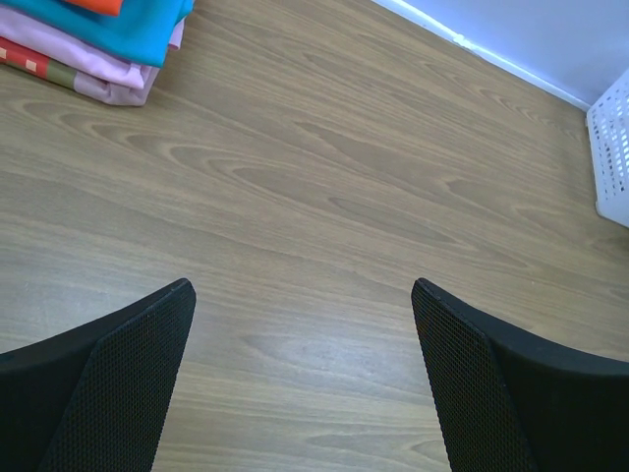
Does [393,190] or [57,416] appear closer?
[57,416]

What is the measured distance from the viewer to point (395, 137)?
440 mm

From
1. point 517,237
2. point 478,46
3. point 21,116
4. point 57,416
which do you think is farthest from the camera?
point 478,46

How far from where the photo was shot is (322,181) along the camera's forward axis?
0.384 meters

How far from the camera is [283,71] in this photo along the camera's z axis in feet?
1.344

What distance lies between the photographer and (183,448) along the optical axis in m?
0.269

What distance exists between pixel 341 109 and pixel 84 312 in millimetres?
313

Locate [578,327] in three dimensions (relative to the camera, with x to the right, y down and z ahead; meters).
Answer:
(0.312, 0.104, 0.455)

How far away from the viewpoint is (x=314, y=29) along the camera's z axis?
448 millimetres

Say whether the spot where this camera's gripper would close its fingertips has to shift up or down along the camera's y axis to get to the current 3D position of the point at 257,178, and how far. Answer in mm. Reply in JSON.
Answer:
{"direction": "up", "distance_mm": 76}

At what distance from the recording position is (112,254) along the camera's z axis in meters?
0.292

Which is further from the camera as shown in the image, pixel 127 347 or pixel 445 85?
pixel 445 85

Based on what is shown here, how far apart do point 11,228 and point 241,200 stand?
170mm

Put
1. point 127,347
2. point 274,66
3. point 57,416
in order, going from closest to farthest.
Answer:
point 57,416, point 127,347, point 274,66

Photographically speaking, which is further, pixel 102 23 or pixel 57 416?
pixel 102 23

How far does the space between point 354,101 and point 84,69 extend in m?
0.264

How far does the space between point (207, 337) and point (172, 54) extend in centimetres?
26.8

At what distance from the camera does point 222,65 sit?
0.383 metres

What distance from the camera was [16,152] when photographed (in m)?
0.288

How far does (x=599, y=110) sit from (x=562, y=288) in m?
0.307

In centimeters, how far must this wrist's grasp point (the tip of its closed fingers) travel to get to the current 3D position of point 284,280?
18.9

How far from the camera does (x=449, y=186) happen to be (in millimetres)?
448

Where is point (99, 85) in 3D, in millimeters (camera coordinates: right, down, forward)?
(-175, -125, 307)

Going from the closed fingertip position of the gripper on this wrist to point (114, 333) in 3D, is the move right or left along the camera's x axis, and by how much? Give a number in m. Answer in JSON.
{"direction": "left", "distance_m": 0.043}

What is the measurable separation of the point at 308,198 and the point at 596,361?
1.026 feet

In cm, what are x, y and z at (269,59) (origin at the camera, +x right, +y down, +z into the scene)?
(-5.0, -19.3, 40.8)

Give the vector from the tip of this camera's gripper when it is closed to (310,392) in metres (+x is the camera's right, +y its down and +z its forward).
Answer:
(0.001, 0.106, 0.165)
